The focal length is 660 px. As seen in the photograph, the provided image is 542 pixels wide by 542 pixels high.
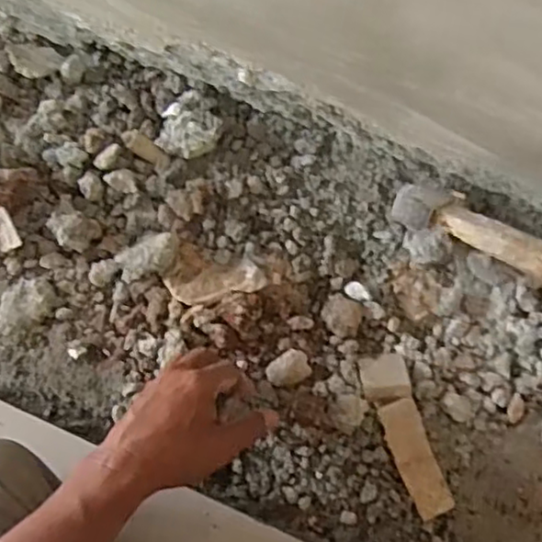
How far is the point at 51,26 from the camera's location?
2.003 feet

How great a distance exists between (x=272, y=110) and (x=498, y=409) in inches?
13.29

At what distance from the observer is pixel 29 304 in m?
0.60

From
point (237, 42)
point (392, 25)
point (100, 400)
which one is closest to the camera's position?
point (392, 25)

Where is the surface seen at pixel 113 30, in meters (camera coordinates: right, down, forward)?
(-0.140, -0.214, 0.571)

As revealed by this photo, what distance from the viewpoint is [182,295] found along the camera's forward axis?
0.60 m

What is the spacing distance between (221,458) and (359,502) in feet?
0.51

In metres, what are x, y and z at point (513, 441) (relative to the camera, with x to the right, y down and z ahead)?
(0.211, 0.149, 0.605)

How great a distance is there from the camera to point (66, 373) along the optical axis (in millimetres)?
588

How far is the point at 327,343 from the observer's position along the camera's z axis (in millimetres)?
607

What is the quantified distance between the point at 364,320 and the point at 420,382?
0.237ft

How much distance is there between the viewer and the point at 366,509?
1.895ft

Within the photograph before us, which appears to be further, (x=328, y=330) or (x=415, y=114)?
(x=328, y=330)

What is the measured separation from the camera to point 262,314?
602 millimetres

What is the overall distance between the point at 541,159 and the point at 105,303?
389mm

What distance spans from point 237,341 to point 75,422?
6.24 inches

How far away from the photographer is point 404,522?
57.4 cm

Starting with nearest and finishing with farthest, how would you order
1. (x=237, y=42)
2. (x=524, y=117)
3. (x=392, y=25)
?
(x=392, y=25) < (x=524, y=117) < (x=237, y=42)

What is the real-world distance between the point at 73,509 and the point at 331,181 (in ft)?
1.18

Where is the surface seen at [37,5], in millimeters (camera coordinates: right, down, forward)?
(-215, -243, 583)

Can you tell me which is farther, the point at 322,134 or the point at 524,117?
the point at 322,134

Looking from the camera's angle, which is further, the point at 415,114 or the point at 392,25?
the point at 415,114

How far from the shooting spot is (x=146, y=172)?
62.3 centimetres
